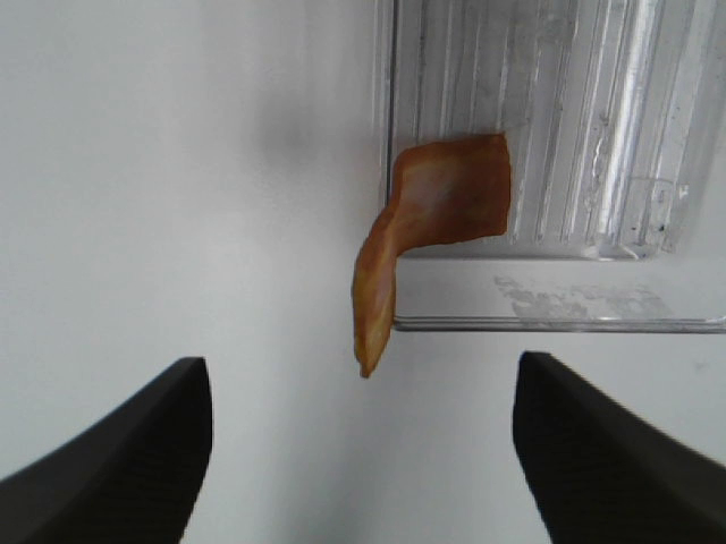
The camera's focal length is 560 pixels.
line length the point at column 630, row 58 to the point at column 582, row 481 (centimetres): 18.2
line length the point at column 705, row 273 to the point at column 649, row 365 (centimetres): 5.0
line length the point at column 259, row 238 to the point at column 486, row 31 (centimetres): 12.2
camera depth of the point at column 694, row 86 (centimetres): 22.2
distance camera to the point at column 259, row 238 (centimetres): 23.7
range to the point at column 649, row 365 (centimetres): 26.7
camera-to-point at column 486, row 31 distance (centimetres): 21.2
